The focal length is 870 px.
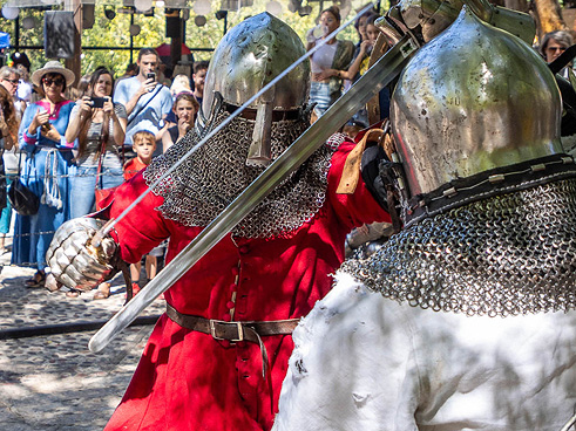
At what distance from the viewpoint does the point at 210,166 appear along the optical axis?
3062 mm

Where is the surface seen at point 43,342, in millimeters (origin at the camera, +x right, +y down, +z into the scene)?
(-1926, 1005, 6907)

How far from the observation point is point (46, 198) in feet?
27.4

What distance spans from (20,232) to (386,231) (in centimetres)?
576

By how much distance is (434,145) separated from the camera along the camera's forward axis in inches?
69.7

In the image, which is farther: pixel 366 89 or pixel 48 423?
pixel 48 423

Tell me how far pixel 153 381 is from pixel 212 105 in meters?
0.99

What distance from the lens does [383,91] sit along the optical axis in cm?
326

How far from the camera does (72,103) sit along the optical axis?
8.37 meters

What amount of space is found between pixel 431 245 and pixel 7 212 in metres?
9.34

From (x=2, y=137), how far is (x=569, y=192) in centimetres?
689

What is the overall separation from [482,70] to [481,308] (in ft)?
1.55

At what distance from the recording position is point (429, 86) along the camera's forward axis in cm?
175

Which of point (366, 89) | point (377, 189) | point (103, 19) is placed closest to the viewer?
point (366, 89)

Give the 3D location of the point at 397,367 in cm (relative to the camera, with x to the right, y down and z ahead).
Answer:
(20, 28, 161)

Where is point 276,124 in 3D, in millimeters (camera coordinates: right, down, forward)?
(-42, -324, 3099)

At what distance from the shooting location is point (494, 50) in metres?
1.74

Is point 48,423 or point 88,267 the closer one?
point 88,267

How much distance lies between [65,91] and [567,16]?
6394mm

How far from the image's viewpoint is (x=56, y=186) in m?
8.31

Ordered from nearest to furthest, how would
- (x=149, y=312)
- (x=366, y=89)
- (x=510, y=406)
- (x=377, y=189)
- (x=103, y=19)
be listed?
1. (x=510, y=406)
2. (x=366, y=89)
3. (x=377, y=189)
4. (x=149, y=312)
5. (x=103, y=19)

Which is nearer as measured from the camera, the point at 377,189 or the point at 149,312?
the point at 377,189

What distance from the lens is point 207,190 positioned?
3.01 meters
